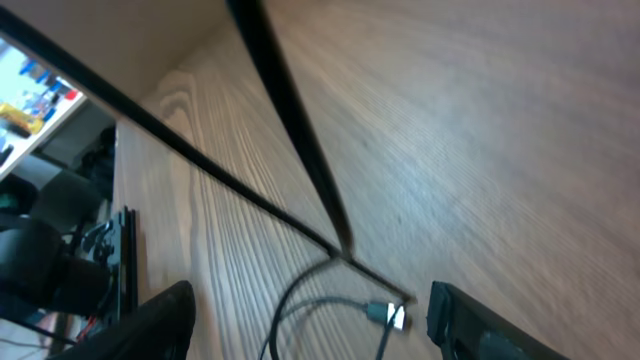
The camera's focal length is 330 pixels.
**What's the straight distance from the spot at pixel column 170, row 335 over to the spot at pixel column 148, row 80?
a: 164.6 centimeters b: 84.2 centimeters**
b

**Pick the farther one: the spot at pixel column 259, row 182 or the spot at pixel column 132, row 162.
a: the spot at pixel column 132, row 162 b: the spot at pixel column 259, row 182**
a

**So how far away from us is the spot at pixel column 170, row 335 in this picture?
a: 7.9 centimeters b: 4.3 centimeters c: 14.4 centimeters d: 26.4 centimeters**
a

